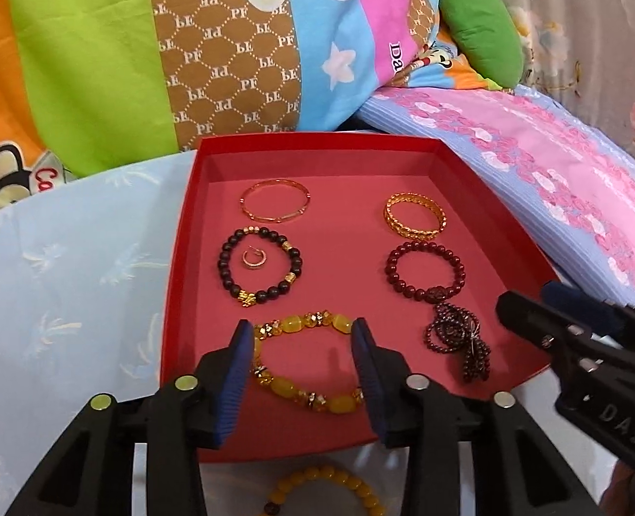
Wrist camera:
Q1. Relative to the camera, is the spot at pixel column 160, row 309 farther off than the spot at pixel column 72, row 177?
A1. No.

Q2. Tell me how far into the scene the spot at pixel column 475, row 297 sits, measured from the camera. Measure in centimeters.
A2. Roughly 20.3 centimeters.

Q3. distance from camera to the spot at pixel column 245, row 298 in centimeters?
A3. Roughly 18.0 centimeters.

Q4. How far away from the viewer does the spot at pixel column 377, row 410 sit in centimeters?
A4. Roughly 7.7 centimeters.

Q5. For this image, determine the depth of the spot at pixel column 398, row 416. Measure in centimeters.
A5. Roughly 7.0 centimeters.

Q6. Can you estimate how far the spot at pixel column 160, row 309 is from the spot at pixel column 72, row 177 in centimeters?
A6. Roughly 19.9 centimeters.

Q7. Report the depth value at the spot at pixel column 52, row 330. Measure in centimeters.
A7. Roughly 14.6 centimeters.

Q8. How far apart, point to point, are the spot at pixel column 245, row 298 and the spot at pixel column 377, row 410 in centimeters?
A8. Roughly 12.2 centimeters.

